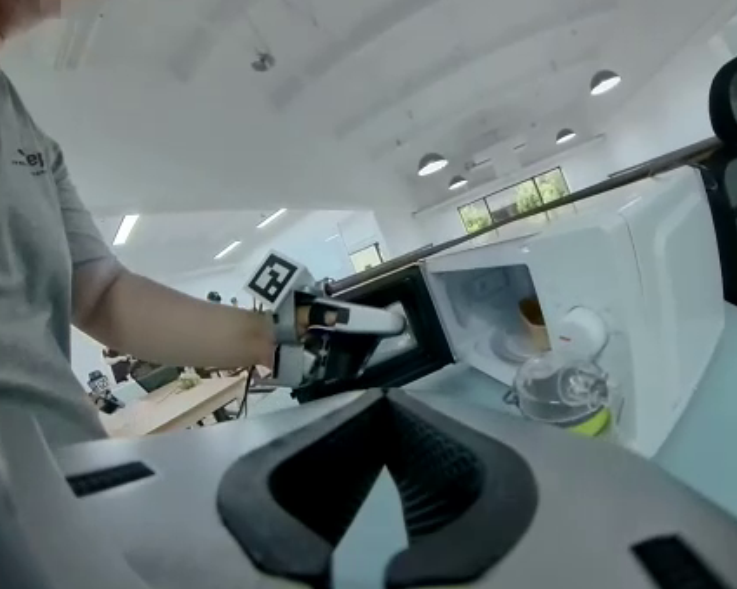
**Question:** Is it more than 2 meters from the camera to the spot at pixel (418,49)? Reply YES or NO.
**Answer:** YES.

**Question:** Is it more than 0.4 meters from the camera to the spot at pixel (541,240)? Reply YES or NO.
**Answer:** NO.

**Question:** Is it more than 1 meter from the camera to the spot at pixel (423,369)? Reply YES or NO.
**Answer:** NO.

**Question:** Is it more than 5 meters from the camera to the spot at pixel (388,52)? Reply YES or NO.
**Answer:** NO.

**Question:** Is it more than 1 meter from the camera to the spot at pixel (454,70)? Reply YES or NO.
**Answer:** YES.

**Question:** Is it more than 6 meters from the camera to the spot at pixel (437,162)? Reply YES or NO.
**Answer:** NO.

